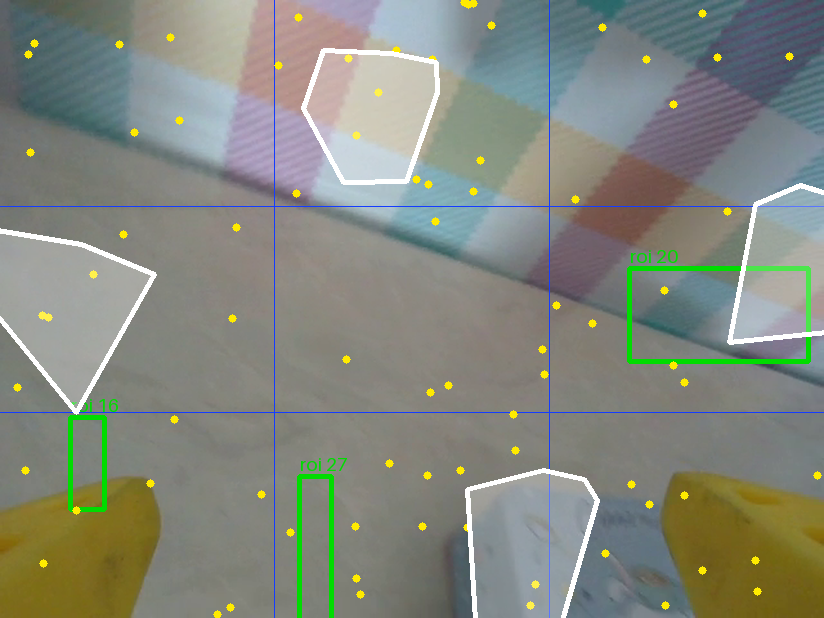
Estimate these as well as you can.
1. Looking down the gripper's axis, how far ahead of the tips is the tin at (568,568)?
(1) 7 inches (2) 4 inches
2
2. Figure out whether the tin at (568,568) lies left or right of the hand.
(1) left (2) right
2
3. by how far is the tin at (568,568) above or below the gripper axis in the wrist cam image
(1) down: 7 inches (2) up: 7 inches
1
